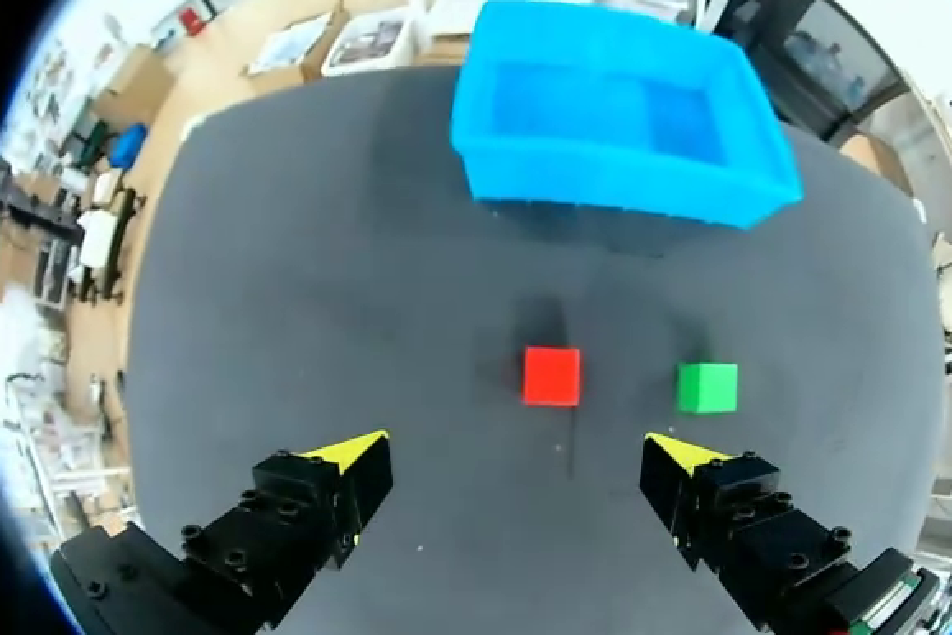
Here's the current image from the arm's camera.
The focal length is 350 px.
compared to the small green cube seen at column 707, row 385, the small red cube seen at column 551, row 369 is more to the left in this shot.
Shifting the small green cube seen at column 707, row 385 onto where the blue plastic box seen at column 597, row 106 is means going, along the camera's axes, 1.9 in to the left, 8.5 in up and 2.6 in forward.
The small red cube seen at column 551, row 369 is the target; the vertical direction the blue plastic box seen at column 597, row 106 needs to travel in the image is down.
